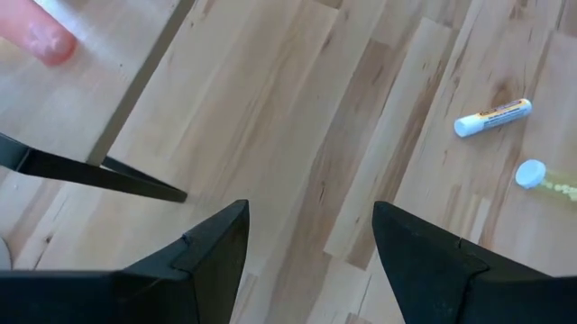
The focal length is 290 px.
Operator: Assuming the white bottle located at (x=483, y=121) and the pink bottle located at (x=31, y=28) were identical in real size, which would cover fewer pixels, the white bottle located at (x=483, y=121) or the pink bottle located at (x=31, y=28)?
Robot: The white bottle
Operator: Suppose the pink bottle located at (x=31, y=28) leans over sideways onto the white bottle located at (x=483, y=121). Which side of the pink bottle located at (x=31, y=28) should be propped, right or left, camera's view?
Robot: Right
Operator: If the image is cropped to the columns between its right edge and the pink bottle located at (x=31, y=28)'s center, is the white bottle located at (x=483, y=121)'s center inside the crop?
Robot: Yes
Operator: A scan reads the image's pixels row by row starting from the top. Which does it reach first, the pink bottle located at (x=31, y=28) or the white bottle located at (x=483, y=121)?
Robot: The pink bottle
